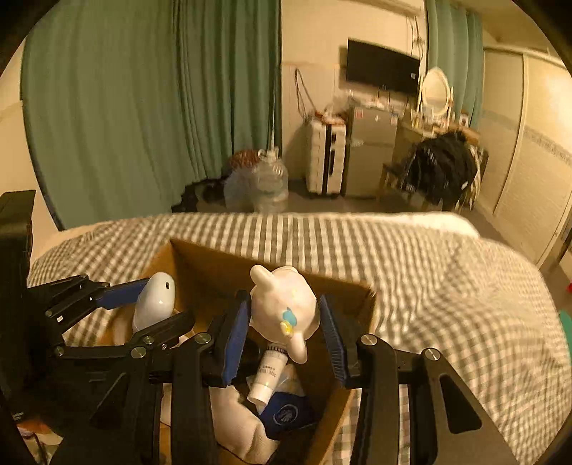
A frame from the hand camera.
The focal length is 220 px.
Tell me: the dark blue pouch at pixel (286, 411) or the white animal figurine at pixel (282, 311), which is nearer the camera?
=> It looks like the white animal figurine is nearer.
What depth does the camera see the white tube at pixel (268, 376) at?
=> The depth is 175 millimetres.
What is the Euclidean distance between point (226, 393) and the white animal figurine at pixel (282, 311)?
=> Looks like 128 millimetres.
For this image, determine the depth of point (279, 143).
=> That's 1952 millimetres.
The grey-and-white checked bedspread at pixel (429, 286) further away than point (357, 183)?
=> no
